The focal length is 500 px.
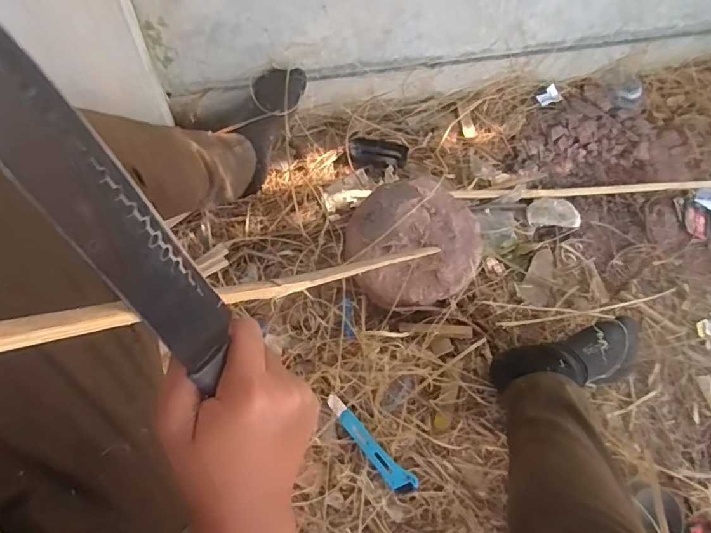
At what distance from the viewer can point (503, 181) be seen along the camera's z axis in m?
0.94

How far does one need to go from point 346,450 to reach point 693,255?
72.3 centimetres

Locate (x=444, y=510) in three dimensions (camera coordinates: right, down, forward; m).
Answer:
(0.124, 0.339, 0.687)

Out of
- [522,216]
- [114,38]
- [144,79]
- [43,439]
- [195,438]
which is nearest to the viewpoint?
[195,438]

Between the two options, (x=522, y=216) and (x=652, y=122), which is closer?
(x=522, y=216)

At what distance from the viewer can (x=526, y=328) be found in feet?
2.69

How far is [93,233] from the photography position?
20.5 cm

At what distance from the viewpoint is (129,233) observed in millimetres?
222

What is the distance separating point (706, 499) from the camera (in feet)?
2.20

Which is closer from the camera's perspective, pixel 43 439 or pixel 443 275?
pixel 43 439

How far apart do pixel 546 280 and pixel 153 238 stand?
770mm

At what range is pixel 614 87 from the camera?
3.490 ft

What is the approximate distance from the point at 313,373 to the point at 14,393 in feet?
1.37

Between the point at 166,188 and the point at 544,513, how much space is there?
59.5cm

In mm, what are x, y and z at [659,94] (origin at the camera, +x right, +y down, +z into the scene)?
(662, -375, 1060)

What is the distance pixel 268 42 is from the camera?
824mm

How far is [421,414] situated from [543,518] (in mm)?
285

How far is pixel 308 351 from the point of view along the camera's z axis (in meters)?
0.78

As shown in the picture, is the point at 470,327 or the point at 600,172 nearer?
the point at 470,327

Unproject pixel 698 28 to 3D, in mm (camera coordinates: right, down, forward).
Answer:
(712, -494, 1009)

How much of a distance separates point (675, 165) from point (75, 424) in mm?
1096

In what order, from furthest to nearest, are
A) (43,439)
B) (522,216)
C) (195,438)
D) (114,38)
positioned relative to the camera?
(522,216) → (114,38) → (43,439) → (195,438)

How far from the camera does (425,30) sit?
2.861 feet
